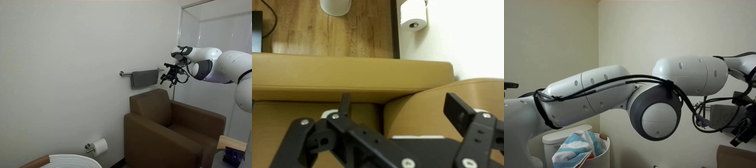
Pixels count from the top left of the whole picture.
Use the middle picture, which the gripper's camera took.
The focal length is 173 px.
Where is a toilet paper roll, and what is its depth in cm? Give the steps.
Location: (411, 12)
Opposite edges: (400, 14), (426, 14)
Size in pixels = 426 - 400 = 26 px
Physical size ≈ 11.8 cm
Distance = focal length × physical size / size in pixels = 173 × 11.8 / 26 = 78.5 cm
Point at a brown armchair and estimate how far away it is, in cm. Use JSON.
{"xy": [332, 73], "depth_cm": 48.7}
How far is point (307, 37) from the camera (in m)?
1.216
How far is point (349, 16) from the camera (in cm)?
131.8
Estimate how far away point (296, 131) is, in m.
0.100
